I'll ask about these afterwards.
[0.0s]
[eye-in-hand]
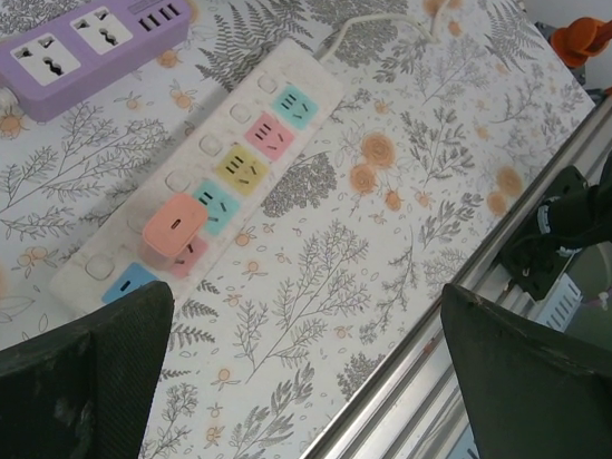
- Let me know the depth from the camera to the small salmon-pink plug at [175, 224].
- Roughly 27.7 centimetres
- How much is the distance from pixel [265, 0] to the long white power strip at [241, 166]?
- Roughly 21.2 centimetres
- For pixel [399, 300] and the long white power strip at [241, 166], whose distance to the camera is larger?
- Pixel [399, 300]
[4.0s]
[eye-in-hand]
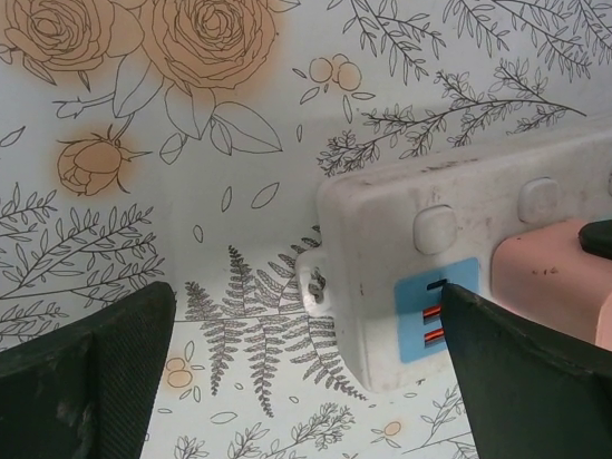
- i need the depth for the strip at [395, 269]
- Roughly 14.3 centimetres
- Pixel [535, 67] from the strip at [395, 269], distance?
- Roughly 10.4 centimetres
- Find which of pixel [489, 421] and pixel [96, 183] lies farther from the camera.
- Pixel [96, 183]
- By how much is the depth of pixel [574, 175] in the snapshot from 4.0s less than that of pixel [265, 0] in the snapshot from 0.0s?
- 29.8 centimetres
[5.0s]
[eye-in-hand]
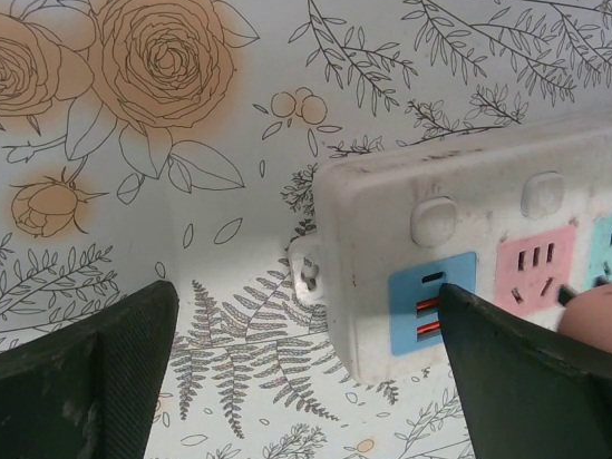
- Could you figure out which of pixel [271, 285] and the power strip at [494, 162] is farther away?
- Pixel [271, 285]
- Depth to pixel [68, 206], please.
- Roughly 13.3 centimetres
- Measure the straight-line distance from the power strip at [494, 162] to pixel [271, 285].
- Roughly 8.8 centimetres
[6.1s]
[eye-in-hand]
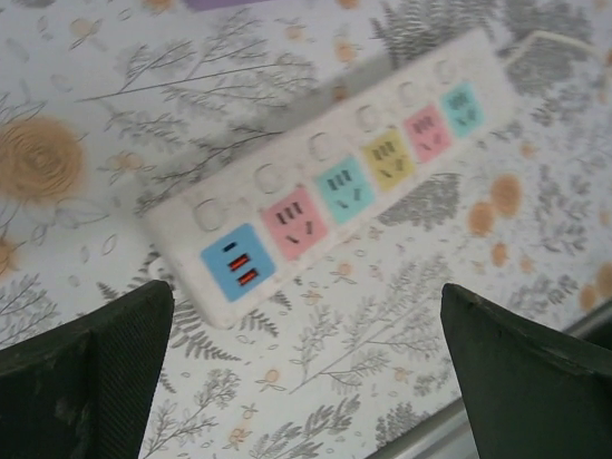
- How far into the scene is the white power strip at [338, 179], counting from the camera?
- Roughly 28.0 centimetres
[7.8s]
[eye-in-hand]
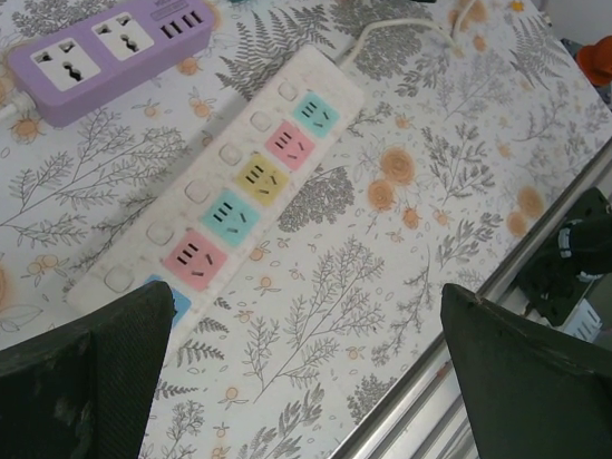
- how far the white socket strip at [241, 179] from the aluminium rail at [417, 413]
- Roughly 25.1 centimetres
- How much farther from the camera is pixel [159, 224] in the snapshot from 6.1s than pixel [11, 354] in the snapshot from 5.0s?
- 14.5 centimetres
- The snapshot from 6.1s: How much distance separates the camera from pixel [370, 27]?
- Roughly 33.4 centimetres
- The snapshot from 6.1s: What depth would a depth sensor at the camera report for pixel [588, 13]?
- Roughly 47.0 centimetres
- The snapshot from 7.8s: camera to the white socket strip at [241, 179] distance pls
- Roughly 34.0 centimetres
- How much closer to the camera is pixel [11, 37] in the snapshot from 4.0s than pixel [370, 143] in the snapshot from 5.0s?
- 3.8 centimetres
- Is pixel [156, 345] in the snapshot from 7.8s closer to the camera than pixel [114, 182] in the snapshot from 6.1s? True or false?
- True
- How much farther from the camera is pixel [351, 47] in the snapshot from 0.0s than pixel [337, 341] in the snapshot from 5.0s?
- 32.1 centimetres
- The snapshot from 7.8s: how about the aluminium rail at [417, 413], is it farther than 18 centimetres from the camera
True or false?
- True
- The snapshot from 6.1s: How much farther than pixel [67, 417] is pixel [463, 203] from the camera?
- Roughly 28.9 centimetres
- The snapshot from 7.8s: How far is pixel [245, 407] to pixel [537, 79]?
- Roughly 54.6 centimetres
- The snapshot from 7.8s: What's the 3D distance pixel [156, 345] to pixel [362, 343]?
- Roughly 26.8 centimetres
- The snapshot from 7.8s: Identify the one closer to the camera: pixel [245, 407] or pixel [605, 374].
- Pixel [605, 374]
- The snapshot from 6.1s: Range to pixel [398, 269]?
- Roughly 33.8 centimetres
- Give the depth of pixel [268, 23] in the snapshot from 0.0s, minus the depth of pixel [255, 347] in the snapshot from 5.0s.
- 27.4 centimetres
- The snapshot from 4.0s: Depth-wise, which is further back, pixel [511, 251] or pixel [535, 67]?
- Pixel [535, 67]
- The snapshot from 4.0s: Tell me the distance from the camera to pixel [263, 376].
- Roughly 17.5 centimetres
